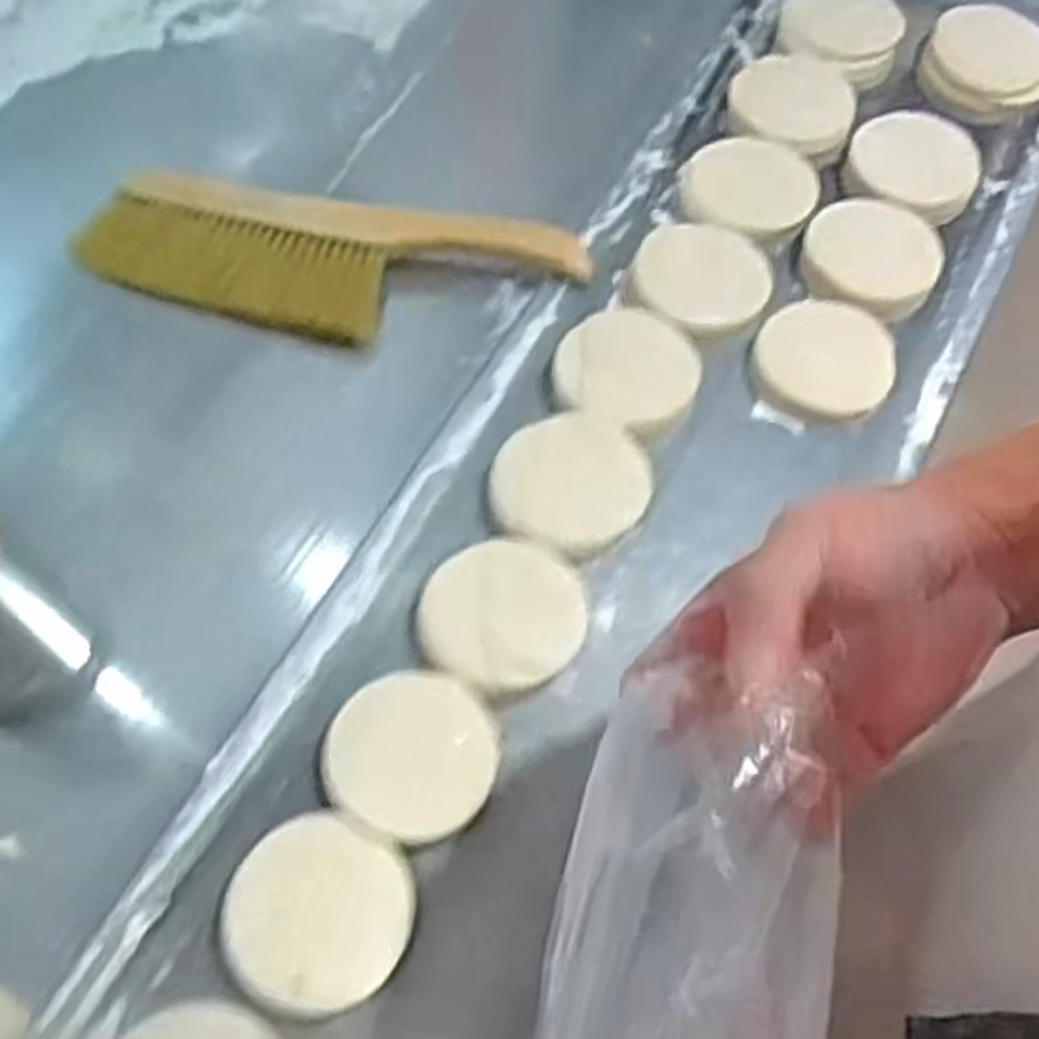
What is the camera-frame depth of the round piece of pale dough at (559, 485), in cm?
62.2
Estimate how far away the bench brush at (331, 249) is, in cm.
72.6
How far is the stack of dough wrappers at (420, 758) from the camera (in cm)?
54.9
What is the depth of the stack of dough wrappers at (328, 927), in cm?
51.9
